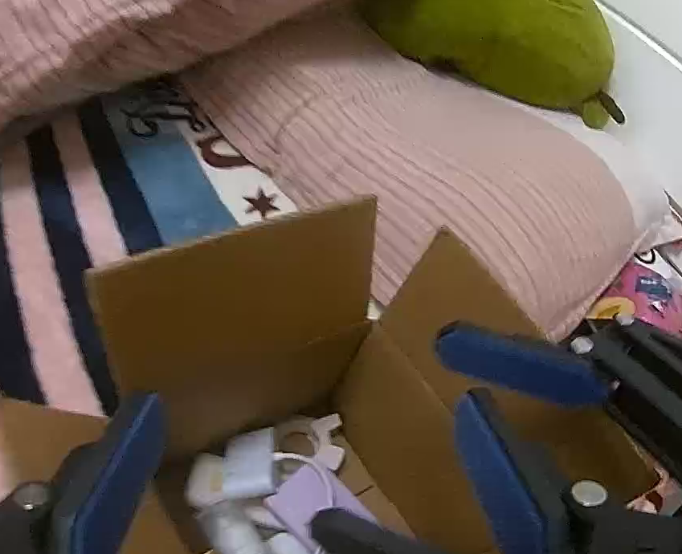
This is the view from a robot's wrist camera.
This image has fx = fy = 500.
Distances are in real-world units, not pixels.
Prompt: Let me check the distance from point (x=140, y=419) to point (x=345, y=339).
Response: About 15.8 cm

Prompt: Range to point (x=345, y=339)?
Response: About 25.4 cm

Prompt: Please report the distance between the lens and point (x=395, y=235).
Response: About 38.5 cm

Prompt: How far does point (x=321, y=241) lie from the point of view of this shot?
Response: About 21.0 cm

